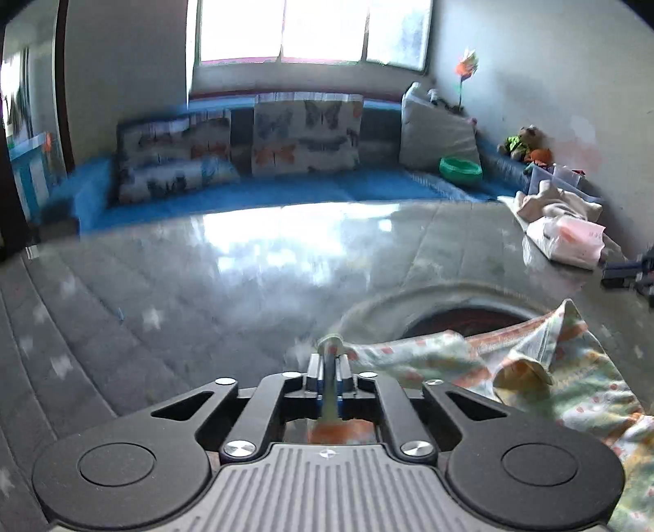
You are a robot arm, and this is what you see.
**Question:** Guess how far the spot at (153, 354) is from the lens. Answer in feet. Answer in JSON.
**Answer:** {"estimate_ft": 0.7}

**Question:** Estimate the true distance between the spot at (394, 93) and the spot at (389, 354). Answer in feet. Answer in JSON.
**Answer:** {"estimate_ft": 8.4}

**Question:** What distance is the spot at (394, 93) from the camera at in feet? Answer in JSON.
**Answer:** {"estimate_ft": 6.9}

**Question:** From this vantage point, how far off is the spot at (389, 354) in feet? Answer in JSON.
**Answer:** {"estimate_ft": 0.7}

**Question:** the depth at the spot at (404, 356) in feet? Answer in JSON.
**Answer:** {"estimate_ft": 0.7}

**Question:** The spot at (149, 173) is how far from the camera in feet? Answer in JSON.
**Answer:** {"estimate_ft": 4.0}

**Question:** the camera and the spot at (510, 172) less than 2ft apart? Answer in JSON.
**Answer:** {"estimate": false}

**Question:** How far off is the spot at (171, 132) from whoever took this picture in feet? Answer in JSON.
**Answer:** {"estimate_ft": 4.1}

